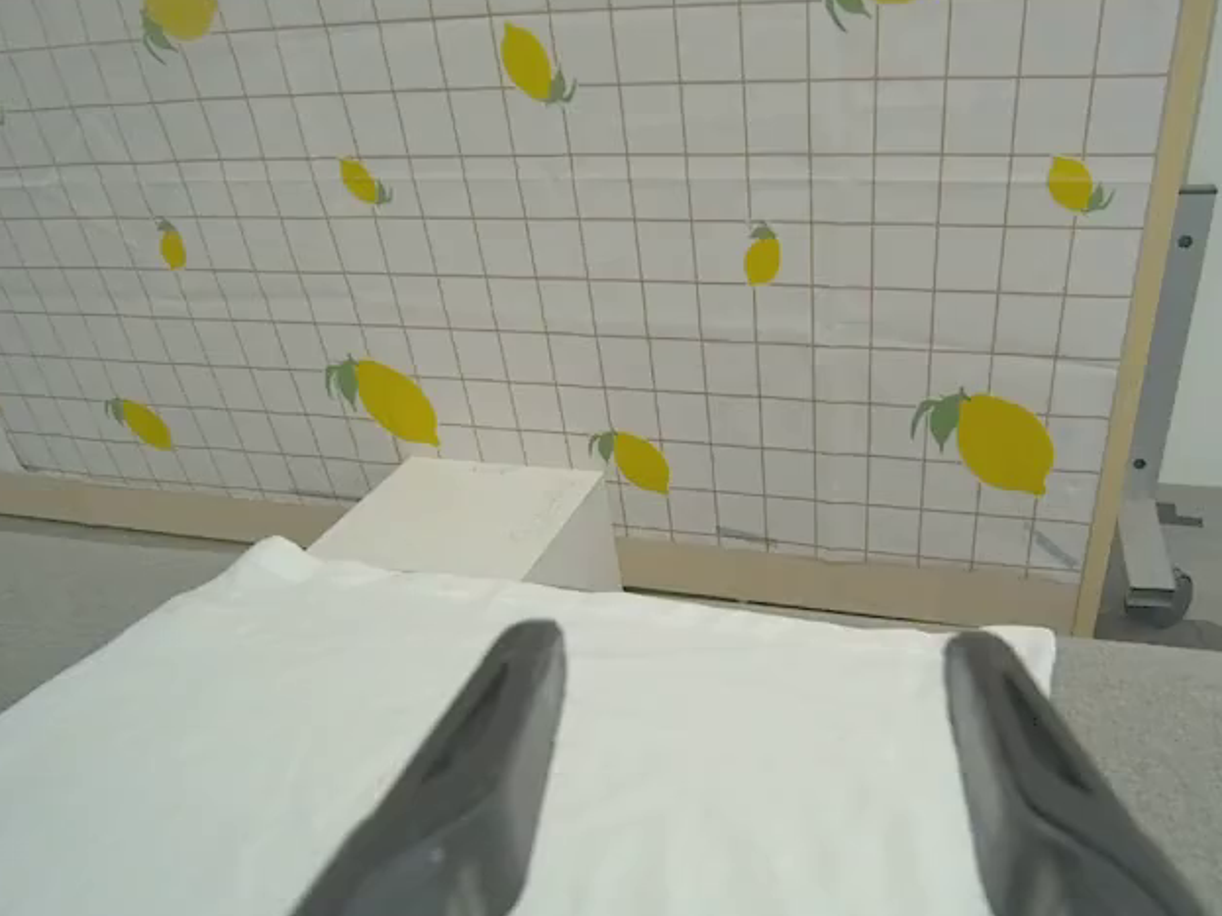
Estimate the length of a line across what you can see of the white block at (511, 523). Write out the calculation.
Real size ≈ 25.1 cm
Edges: (351, 510), (611, 532)
Size in the image = sqrt((611 - 351)^2 + (532 - 510)^2) = 261 px
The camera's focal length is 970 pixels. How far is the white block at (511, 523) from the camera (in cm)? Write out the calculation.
Distance from the camera = focal length * real size / size in the image = 970 * 25.1 / 261 = 93.3 cm
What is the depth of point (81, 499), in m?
1.216
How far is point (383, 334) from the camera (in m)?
0.942
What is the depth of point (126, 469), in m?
1.161
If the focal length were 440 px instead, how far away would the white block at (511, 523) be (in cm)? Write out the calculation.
Distance from the camera = focal length * real size / size in the image = 440 * 25.1 / 261 = 42.3 cm
